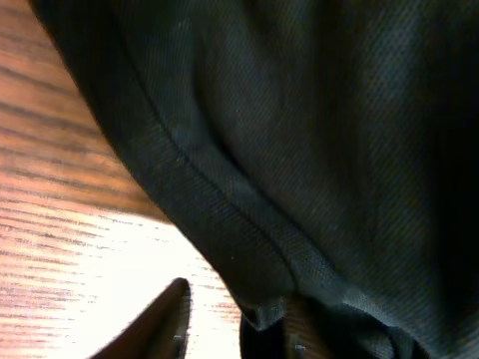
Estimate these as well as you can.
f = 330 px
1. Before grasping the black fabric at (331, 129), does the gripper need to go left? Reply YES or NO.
NO
